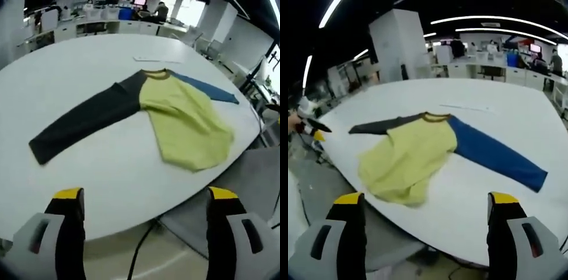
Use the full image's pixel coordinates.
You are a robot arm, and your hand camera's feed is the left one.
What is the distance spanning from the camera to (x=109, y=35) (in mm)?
715

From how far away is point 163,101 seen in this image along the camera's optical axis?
14.22 inches

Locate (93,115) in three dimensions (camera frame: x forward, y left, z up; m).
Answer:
(0.303, 0.123, 0.062)

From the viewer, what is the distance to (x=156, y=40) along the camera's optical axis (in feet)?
2.589

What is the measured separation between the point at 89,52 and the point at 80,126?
51.3cm

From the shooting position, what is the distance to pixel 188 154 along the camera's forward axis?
294 mm

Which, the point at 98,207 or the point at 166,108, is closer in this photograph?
the point at 98,207

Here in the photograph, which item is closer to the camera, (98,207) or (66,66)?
(98,207)

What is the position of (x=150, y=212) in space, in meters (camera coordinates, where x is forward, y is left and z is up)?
(0.221, -0.020, -0.146)

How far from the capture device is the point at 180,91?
0.425 m

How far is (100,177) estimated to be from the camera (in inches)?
9.41

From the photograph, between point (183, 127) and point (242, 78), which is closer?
point (183, 127)

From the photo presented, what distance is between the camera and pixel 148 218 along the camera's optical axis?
21.3cm

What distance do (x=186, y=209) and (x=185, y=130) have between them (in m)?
0.210

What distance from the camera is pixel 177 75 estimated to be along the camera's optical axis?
487 mm

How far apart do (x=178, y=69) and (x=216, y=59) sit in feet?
10.855

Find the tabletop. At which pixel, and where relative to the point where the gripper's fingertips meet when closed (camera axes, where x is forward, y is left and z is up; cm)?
[98, 168], offset (12.2, 8.9, -1.3)

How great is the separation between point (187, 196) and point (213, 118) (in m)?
0.282
